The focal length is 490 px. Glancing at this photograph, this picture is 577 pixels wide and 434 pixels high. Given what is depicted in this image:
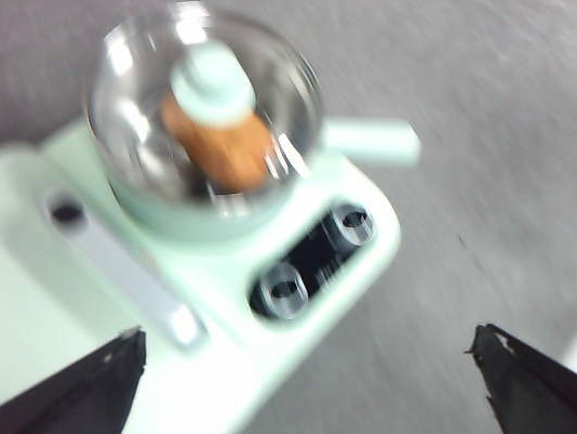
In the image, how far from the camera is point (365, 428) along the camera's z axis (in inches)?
16.31

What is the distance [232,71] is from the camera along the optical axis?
0.300m

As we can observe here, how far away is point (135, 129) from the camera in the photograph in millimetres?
340

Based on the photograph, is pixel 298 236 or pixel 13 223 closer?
pixel 13 223

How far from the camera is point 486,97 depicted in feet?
1.861

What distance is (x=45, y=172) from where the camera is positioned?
35.9 cm

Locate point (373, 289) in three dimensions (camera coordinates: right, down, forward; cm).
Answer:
(8.0, 6.9, 46.0)

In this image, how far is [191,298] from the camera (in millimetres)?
372

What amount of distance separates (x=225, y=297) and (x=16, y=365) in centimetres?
13.9

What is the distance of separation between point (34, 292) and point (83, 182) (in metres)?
0.094

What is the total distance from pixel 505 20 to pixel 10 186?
583 millimetres

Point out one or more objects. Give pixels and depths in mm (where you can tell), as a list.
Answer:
- glass lid (132, 94)
- steamer (190, 219): 319 mm

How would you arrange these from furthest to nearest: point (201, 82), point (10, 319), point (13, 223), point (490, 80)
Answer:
point (490, 80) > point (13, 223) > point (10, 319) > point (201, 82)

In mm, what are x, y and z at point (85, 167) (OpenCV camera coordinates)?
(-156, -38, 390)

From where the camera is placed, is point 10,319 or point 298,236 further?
point 298,236

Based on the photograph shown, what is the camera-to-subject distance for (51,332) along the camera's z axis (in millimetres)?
321

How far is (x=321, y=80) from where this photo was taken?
1.754ft

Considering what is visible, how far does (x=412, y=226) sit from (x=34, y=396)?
17.17 inches
